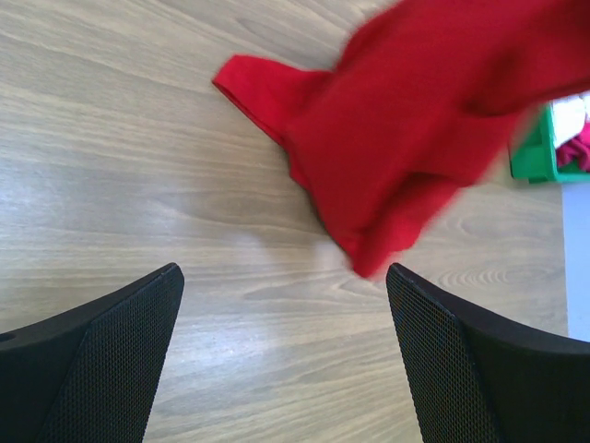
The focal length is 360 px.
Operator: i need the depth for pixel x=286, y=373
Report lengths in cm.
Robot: About 29.0 cm
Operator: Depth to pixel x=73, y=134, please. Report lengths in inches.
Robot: About 8.3 in
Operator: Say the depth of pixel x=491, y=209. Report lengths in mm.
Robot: About 512 mm
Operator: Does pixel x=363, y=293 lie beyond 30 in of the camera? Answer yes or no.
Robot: No
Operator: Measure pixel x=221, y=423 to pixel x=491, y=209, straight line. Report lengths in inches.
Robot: About 17.8 in
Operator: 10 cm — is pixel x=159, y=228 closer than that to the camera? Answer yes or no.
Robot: No
